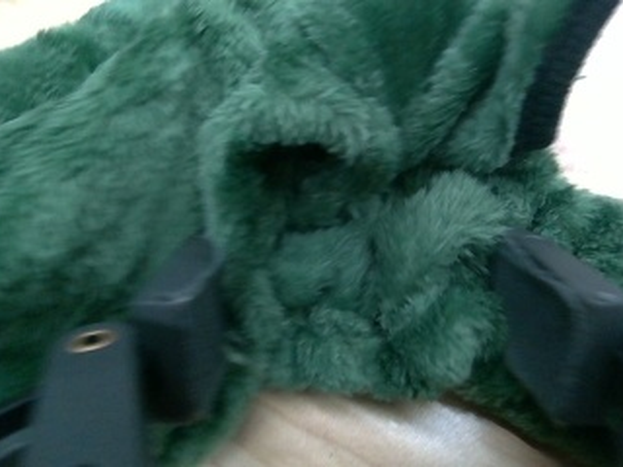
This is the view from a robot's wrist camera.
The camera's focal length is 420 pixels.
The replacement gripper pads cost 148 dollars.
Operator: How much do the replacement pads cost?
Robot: The replacement pads cost 148 dollars.
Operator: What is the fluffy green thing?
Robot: A plush fabric item, likely clothing.
Operator: camera to the spot at pixel (211, 220) distance pls
A rough figure will do. Answer in a sentence.
Robot: The z-distance from the camera to the spot at pixel (211, 220) is 3 inches.
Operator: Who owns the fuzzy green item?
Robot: Can't tell from the photo.
Operator: From this vantage point, how far off is the dark ribbed hem at (553, 82)? A rough figure will do. Answer in a sentence.
Robot: The camera is separated from the dark ribbed hem at (553, 82) by 3 inches.
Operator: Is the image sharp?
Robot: No, it's somewhat blurry.
